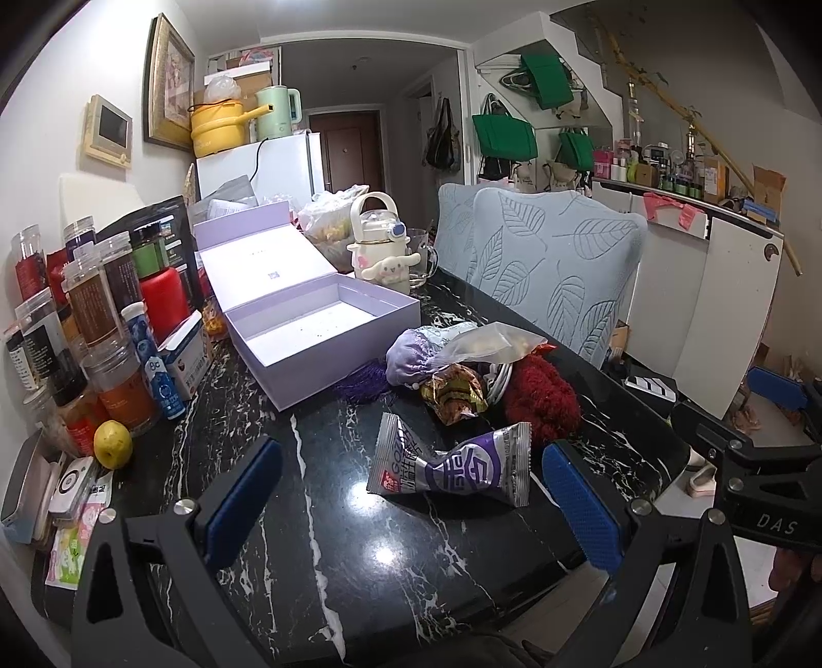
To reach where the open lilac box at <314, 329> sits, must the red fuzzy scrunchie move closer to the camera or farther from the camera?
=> farther
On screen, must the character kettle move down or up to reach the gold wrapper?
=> down
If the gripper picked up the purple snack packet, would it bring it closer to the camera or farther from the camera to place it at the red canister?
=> farther
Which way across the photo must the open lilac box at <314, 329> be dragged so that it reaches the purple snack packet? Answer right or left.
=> right
